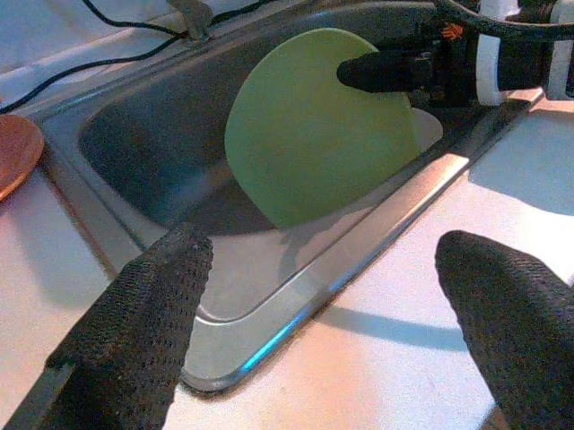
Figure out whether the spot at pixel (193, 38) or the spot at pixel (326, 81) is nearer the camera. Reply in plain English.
The closer one is the spot at pixel (326, 81).
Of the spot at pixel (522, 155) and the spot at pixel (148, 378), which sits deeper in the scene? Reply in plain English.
Probably the spot at pixel (522, 155).
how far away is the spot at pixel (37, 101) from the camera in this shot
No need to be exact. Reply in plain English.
17 inches or so.
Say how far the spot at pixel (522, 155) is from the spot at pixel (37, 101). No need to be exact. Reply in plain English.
About 20 inches, straight-line.
